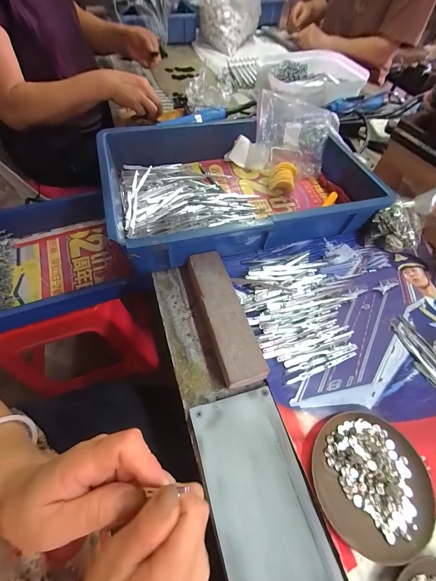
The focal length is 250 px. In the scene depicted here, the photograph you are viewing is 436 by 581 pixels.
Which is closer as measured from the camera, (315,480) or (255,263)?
(315,480)

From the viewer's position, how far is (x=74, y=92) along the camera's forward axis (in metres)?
0.550

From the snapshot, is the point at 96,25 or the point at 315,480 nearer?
the point at 315,480

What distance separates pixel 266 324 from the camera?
1.060 ft

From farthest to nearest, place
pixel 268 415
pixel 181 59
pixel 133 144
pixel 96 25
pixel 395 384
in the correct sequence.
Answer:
pixel 181 59
pixel 96 25
pixel 133 144
pixel 395 384
pixel 268 415

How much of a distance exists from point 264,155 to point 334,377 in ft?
1.418

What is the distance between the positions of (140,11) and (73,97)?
1.835ft

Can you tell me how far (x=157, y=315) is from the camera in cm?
95.9

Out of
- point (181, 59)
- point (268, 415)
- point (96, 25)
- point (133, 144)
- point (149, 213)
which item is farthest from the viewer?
point (181, 59)

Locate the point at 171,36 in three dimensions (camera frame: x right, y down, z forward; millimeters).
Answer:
(-178, -982, 960)

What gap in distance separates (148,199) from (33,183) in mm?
611

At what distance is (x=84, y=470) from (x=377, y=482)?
0.266 meters

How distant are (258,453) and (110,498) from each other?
14.4 cm

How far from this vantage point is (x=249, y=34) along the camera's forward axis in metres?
0.952

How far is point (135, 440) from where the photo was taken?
176mm

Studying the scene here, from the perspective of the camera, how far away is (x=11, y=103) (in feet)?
1.771

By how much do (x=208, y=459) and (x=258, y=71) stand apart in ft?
3.044

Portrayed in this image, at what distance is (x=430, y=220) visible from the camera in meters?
0.424

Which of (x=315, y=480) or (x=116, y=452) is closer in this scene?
(x=116, y=452)

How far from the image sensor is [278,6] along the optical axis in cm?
108.8

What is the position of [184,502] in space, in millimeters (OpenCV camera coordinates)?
(-22, 138, 161)

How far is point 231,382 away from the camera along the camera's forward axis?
26.9 cm

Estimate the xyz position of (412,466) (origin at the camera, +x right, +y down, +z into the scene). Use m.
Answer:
(0.202, 0.184, 0.259)
